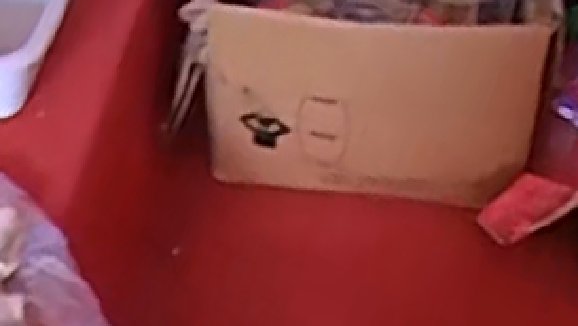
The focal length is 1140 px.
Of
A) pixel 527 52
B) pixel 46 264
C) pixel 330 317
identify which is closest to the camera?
pixel 46 264

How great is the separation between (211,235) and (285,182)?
9.0 cm

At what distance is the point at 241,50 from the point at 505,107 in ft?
0.762

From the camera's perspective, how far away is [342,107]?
1019 mm

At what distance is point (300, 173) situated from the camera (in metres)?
1.090

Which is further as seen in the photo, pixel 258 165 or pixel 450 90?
pixel 258 165

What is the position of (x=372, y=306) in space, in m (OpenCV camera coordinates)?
(0.075, 0.130, 1.052)

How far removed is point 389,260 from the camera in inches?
41.59

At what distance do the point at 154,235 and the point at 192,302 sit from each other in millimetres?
70

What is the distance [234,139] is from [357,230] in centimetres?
14.3

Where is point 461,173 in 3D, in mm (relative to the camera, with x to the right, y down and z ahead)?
(157, 9, 1059)

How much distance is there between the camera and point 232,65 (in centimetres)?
101.1

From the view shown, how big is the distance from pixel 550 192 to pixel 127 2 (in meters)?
0.419

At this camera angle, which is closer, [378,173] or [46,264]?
[46,264]

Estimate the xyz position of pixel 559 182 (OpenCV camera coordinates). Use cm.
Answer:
(23.8, 1.7, 103.0)

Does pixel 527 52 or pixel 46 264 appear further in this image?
pixel 527 52

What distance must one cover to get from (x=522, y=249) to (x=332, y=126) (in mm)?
200

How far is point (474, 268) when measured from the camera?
104.3 centimetres

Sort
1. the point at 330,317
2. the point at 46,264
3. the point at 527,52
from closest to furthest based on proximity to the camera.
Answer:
the point at 46,264
the point at 527,52
the point at 330,317

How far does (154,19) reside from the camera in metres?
1.067

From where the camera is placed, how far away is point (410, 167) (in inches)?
41.80

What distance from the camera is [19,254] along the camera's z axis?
0.778 m

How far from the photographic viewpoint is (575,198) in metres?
1.021
